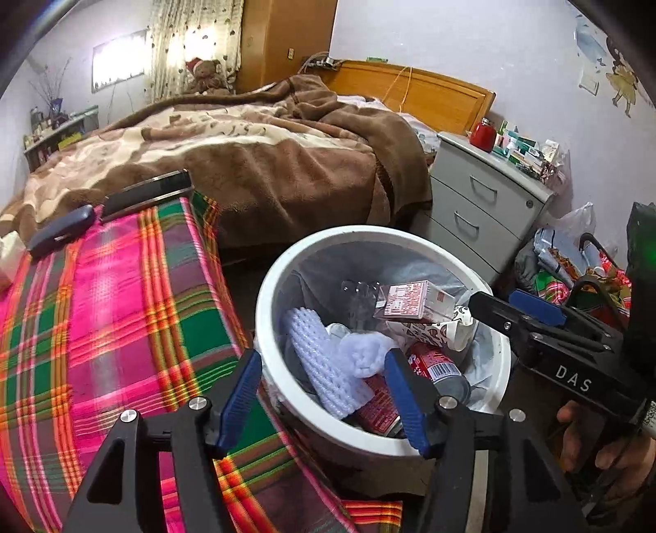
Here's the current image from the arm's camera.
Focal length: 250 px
Prompt: What's the front-to-back distance from the spot at <438, 342> to the spot at <412, 346>, relative to the camera in cm?
Response: About 3.7 centimeters

Prompt: From the camera's point of view, is the spot at <453, 174> or the spot at <238, 420> farther away?
Response: The spot at <453, 174>

Prompt: Let me know how far beyond the spot at <236, 395> the spot at <278, 78> sits along the viewing direction. I need it in cm.
Response: About 128.8 centimeters

Prompt: Find the depth of the spot at <537, 240>. I need it in cm.
Response: About 46.4 centimeters

Prompt: Using depth, how far is the spot at <438, 342> from the spot at <537, 240> in cm?
Response: About 51.9 centimeters

Prompt: If you measured straight from the spot at <238, 420> to the spot at <412, 346> with a ruler, what would you get in cm?
Response: About 22.3 centimeters

